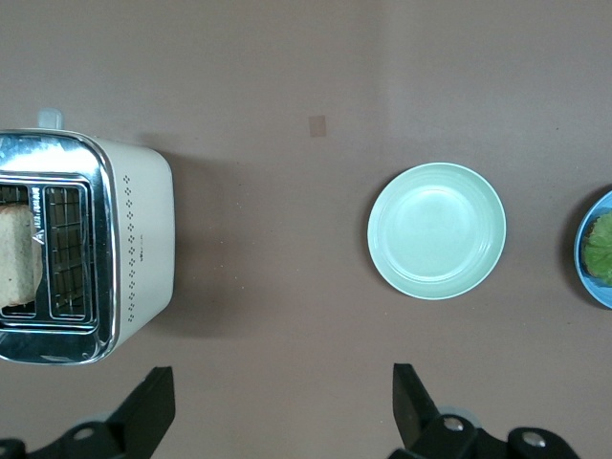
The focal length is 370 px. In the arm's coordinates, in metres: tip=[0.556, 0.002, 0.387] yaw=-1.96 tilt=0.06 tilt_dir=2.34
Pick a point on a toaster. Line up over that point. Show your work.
Toaster: at (134, 239)
Where the gripper would land: (308, 237)
Error right in the image: about -0.192 m
Error up in the image: about 0.023 m
Image right, in the arm's axes = (cos(yaw), sin(yaw)) = (cos(-1.96), sin(-1.96)) = (-0.379, -0.925)
Image up, in the arm's axes = (-sin(yaw), cos(yaw)) = (0.925, -0.379)
Move = error right * image right + error up * image up = -0.192 * (-0.379, -0.925) + 0.023 * (0.925, -0.379) = (0.094, 0.169) m
Target = tip + move = (0.556, 0.002) + (0.094, 0.169) = (0.650, 0.171) m
Length of the move = sqrt(0.094^2 + 0.169^2) = 0.193 m
Lined up to begin with (within 0.02 m)? 0.193 >= 0.02, so no
